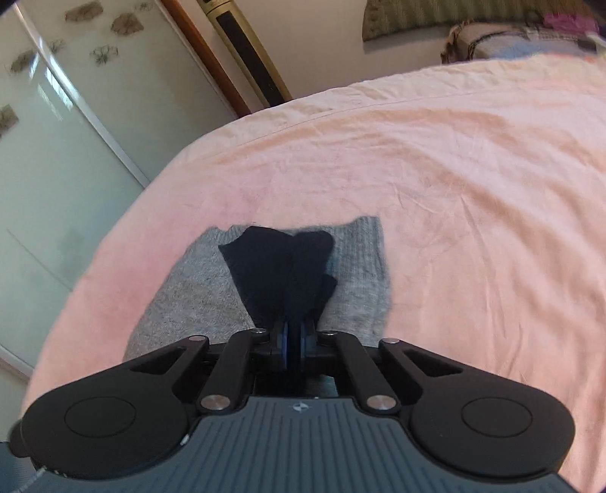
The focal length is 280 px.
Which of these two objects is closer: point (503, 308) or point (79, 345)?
point (503, 308)

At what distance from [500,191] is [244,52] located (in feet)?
3.674

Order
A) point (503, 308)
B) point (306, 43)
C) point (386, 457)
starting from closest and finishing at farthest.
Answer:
1. point (386, 457)
2. point (503, 308)
3. point (306, 43)

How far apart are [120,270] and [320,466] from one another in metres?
0.440

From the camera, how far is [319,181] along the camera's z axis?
279 mm

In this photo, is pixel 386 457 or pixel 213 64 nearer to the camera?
pixel 386 457

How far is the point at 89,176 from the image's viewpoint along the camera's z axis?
671 millimetres

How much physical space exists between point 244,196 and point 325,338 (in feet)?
0.879

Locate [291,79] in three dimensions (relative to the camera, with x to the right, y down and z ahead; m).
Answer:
(-0.038, -0.830, 1.157)

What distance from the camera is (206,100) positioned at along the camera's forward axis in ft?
3.893

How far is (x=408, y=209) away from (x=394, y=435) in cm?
18.2

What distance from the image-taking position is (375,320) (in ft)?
0.428

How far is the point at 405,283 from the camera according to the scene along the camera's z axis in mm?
164

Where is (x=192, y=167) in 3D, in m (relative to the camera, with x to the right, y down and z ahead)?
(-0.213, -0.173, 0.517)

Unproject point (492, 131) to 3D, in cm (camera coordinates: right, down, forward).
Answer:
(18.6, -11.8, 20.6)

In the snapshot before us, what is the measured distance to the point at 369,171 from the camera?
0.254 meters

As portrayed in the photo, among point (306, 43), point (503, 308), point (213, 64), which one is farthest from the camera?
point (213, 64)

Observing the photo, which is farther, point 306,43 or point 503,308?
point 306,43

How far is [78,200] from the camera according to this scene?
640 mm

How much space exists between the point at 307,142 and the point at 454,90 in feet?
0.709

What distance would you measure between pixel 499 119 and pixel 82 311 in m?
0.635

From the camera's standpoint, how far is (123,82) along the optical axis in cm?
76.9

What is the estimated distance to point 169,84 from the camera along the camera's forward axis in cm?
97.8
